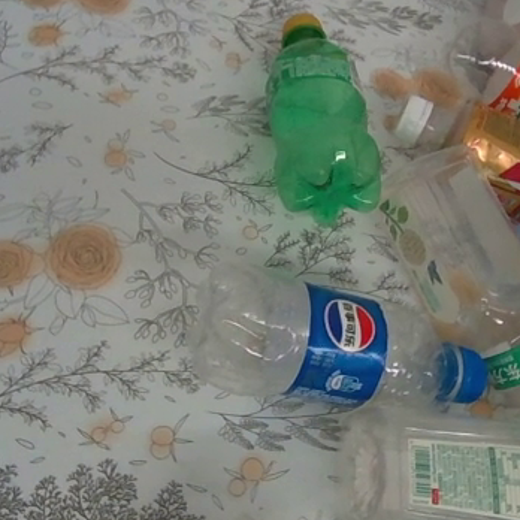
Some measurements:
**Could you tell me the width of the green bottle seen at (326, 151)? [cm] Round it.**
The green bottle seen at (326, 151): about 6 centimeters.

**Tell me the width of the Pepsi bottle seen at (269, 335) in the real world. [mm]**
Approximately 53 millimeters.

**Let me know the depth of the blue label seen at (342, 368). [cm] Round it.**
About 27 centimeters.

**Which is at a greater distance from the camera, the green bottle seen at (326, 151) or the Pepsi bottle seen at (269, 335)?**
Farther: the green bottle

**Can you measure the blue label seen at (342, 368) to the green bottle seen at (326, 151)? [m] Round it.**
The distance is about 0.11 meters.

